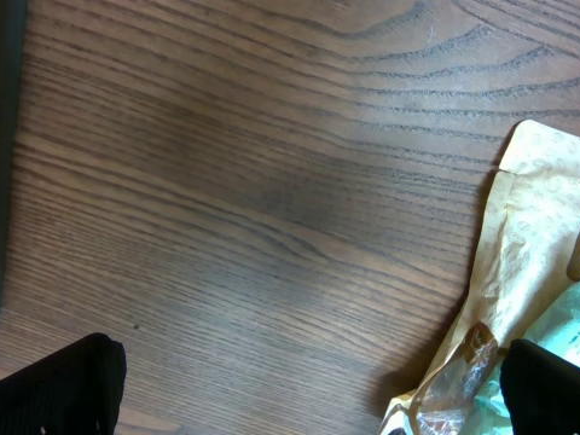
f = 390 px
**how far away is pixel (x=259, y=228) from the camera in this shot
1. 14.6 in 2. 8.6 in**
2. 8.6 in

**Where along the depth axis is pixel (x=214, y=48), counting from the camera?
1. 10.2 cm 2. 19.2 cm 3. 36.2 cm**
2. 19.2 cm

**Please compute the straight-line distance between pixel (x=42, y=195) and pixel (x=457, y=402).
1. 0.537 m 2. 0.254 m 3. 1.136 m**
2. 0.254 m

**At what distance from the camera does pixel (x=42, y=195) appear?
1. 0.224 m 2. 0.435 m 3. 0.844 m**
1. 0.224 m

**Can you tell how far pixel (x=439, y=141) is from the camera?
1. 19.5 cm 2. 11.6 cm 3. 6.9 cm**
1. 19.5 cm

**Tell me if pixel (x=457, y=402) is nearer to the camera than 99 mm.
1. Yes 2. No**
2. No

